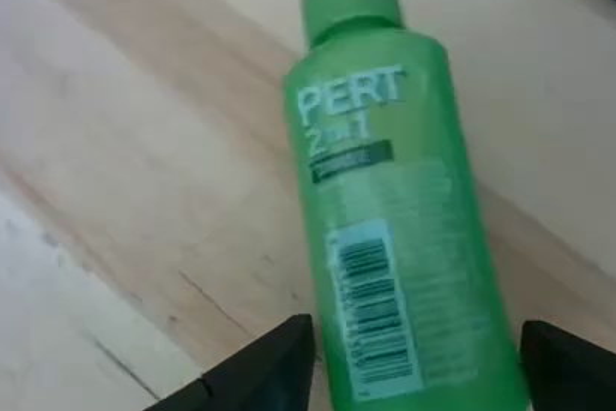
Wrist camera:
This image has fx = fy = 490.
Question: In 3D, how far are the fingertips from the bottle near <424, 374>?
(1) 4.4 cm
(2) 7.0 cm
(3) 2.7 cm
(4) 1.7 cm
Answer: 3

